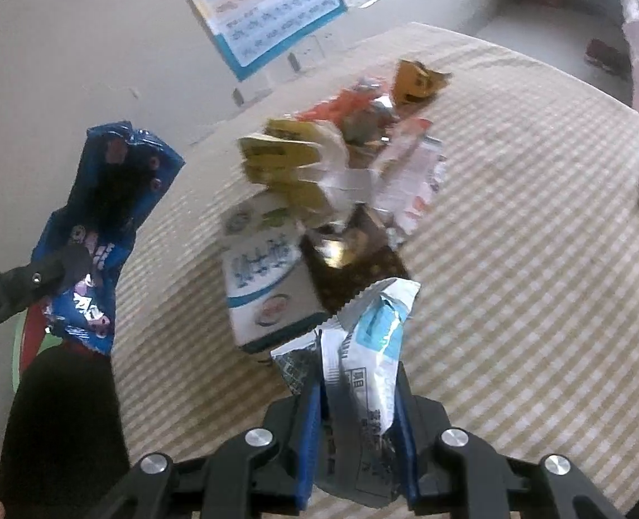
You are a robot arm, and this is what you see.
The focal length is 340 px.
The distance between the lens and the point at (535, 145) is 9 inches.
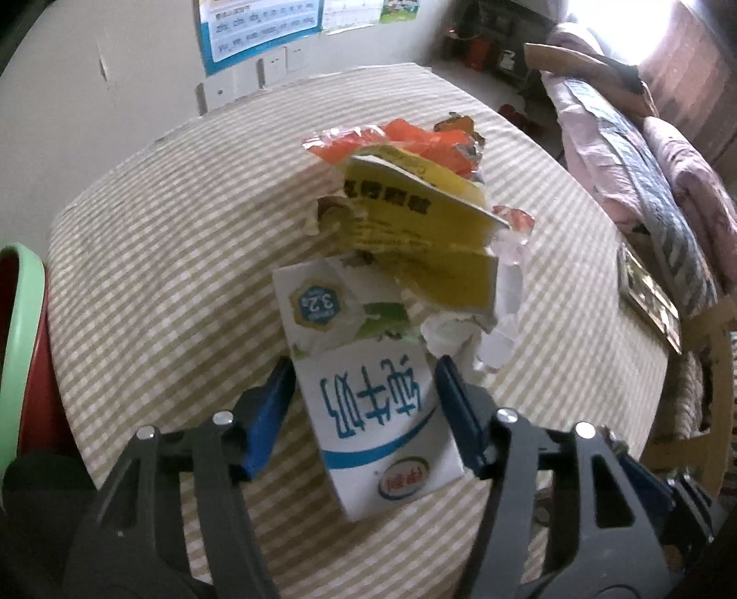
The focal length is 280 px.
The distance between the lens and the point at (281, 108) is 9 inches.
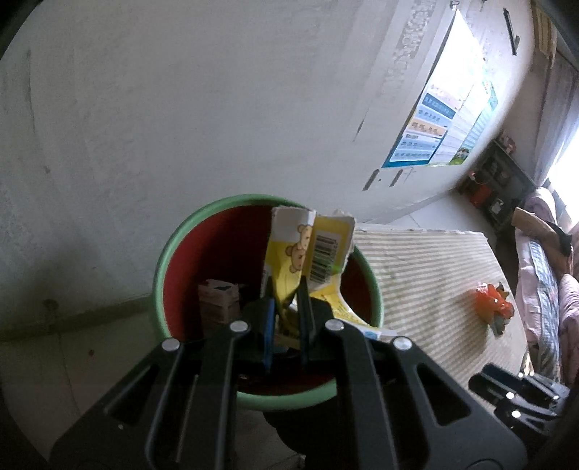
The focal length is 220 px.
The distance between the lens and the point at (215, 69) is 9 inches.
